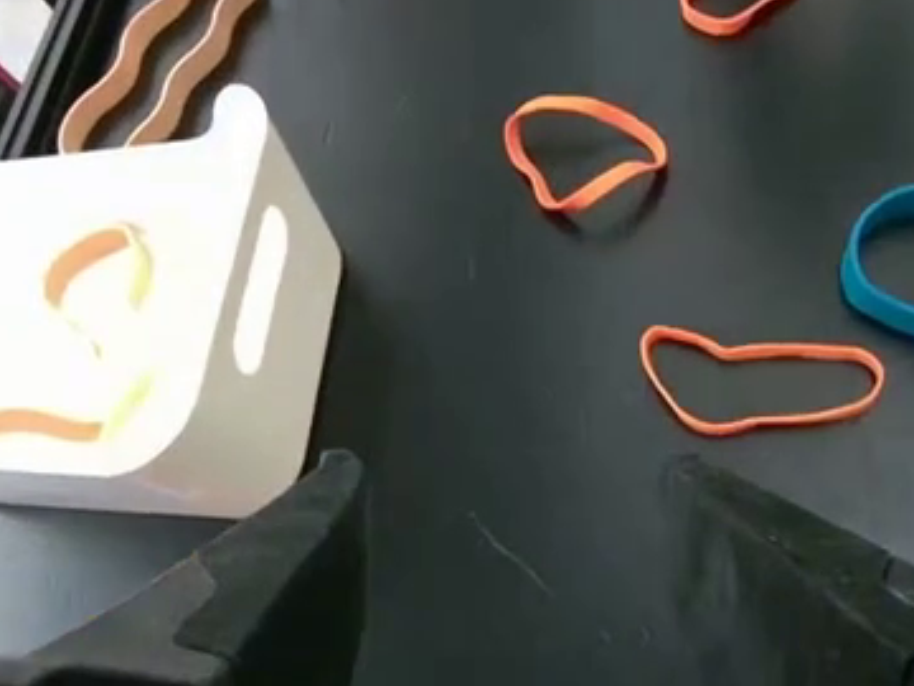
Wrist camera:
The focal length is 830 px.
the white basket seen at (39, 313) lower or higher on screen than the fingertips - higher
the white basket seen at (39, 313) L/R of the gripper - left
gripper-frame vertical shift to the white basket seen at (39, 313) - 2.2 inches down
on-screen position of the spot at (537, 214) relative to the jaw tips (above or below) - above
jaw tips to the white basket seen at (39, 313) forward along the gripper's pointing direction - 9.8 inches
